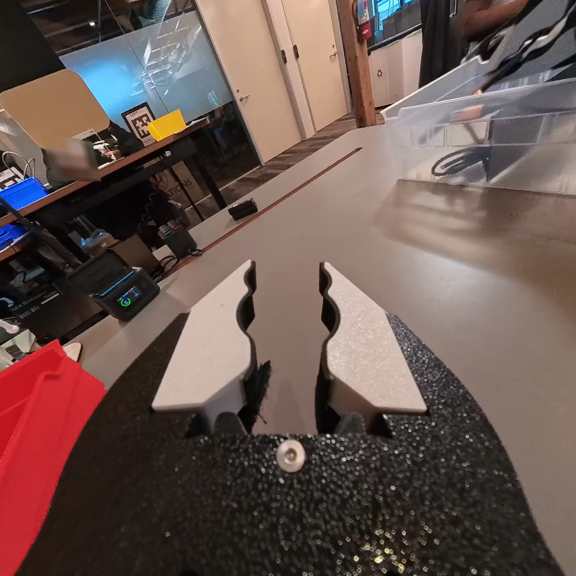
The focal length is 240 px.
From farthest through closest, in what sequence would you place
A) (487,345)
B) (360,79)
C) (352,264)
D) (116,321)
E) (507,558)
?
1. (360,79)
2. (116,321)
3. (352,264)
4. (487,345)
5. (507,558)

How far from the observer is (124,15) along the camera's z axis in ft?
8.621

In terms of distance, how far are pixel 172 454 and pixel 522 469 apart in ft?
0.553

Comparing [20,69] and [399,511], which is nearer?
[399,511]

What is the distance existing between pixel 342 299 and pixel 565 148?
0.300 metres

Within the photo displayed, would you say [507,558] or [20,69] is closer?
[507,558]

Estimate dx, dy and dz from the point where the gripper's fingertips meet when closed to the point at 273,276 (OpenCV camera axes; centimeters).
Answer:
(-1.9, -0.1, 17.2)

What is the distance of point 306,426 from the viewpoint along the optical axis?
0.172 meters

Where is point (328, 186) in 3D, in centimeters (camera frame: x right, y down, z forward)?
(8.1, -20.5, 48.9)

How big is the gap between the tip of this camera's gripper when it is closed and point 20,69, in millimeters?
1647

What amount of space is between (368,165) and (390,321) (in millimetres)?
500

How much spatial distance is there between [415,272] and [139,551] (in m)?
0.258

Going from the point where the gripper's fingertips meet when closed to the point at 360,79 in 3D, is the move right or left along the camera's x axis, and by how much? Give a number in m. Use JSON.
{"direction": "right", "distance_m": 0.885}

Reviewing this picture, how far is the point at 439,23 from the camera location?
1.347m

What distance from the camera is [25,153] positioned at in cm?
257.1

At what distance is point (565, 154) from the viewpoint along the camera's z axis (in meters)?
0.229

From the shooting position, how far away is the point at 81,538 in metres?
0.040

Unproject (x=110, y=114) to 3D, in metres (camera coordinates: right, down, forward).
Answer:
(-2.082, -2.043, 2.840)

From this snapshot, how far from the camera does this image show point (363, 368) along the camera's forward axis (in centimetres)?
7.2

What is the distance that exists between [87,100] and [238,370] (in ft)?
5.615

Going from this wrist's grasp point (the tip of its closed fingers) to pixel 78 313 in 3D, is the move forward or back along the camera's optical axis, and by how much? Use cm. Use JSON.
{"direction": "forward", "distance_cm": 31.7}

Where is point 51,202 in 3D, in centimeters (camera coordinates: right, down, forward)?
(-121.9, -44.0, 124.7)

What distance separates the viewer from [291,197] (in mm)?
514

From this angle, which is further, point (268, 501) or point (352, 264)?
point (352, 264)

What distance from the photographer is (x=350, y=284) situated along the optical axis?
111 millimetres

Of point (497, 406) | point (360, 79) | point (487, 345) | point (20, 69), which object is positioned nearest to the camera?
point (497, 406)

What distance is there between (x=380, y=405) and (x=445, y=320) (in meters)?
0.166
